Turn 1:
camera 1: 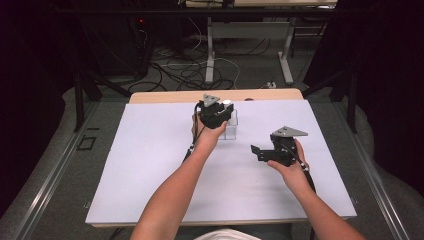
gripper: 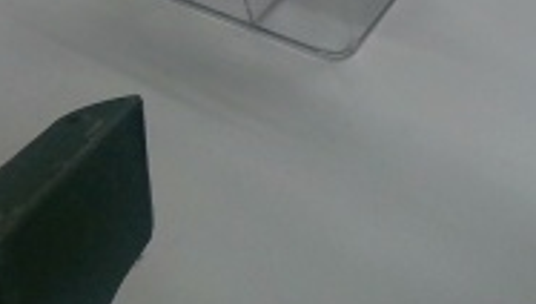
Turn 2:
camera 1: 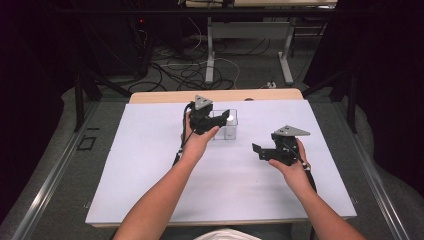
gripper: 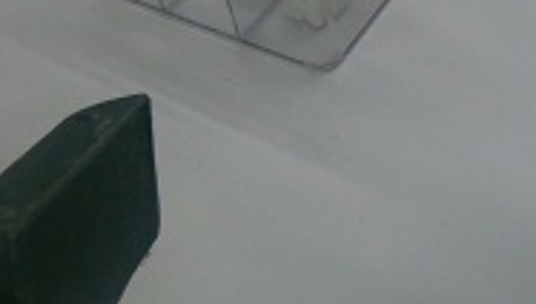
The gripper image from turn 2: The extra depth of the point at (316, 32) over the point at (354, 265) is 3.4 centimetres.
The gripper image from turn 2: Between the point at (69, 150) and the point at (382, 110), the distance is 15.5 centimetres.
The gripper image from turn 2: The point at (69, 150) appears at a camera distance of 7.9 centimetres.
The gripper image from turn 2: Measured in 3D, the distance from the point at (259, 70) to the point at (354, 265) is 9.0 centimetres.
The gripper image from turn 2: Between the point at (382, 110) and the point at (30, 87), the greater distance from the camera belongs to the point at (30, 87).
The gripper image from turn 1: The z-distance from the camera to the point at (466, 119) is 20.3 centimetres.
